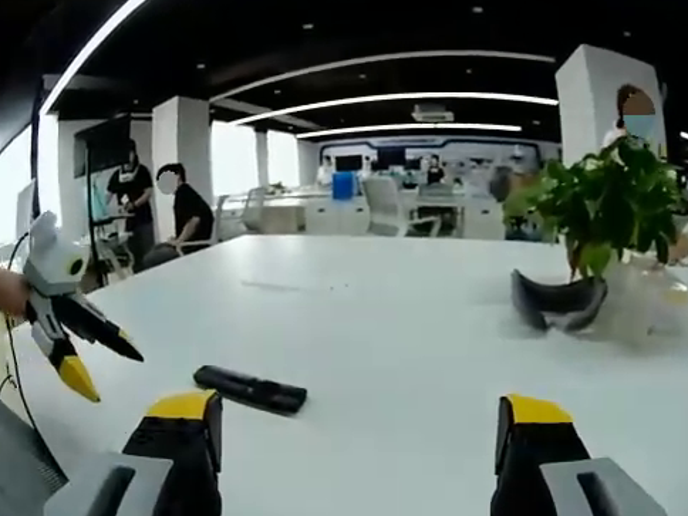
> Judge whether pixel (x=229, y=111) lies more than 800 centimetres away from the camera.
No.
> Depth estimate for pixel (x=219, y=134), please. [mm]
Around 4205 millimetres.
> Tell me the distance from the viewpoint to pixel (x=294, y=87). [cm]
Around 381.9 centimetres.
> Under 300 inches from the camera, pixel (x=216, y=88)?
Yes.
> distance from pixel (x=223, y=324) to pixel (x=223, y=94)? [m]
Around 4.077 metres.
